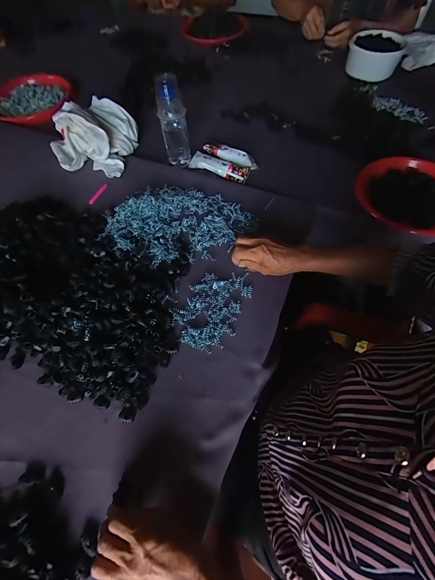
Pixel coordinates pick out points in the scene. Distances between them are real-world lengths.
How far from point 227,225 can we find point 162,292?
0.20m

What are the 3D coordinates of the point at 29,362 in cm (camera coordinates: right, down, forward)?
(-30.8, 11.9, 42.6)

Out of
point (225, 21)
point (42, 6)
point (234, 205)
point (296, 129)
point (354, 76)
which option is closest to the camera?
point (234, 205)

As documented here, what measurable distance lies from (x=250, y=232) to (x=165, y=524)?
48.5cm

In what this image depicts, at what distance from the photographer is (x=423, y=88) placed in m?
0.78

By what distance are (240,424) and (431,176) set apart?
66.2cm

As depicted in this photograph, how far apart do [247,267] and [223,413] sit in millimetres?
254

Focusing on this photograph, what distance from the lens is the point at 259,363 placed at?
1.383ft

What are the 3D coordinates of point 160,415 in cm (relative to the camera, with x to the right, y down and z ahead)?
(-8.5, 18.6, 38.5)

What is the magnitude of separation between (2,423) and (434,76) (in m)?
1.36

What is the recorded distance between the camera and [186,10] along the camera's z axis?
47.20 inches

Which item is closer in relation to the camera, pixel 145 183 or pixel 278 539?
pixel 278 539

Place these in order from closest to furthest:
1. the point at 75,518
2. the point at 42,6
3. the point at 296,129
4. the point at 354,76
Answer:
the point at 75,518
the point at 296,129
the point at 354,76
the point at 42,6

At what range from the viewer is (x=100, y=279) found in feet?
1.50

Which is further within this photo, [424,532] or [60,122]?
[60,122]

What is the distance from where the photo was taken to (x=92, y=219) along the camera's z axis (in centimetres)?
56.1

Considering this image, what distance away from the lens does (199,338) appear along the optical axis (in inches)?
17.16

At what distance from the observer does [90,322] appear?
414 mm

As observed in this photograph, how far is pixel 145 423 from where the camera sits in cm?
38.0

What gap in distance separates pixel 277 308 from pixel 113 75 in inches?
60.06

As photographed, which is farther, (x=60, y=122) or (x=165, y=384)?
(x=60, y=122)

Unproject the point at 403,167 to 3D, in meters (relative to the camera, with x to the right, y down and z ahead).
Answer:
(0.436, -0.287, 0.609)

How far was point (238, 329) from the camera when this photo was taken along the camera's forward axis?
445 millimetres
